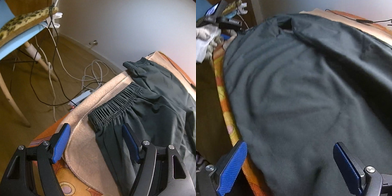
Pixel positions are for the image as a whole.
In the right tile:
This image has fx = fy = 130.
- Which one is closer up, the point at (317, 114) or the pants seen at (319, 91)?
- That's the point at (317, 114).
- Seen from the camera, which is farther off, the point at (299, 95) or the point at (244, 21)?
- The point at (244, 21) is further away.
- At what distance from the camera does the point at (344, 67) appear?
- It's 21cm away.
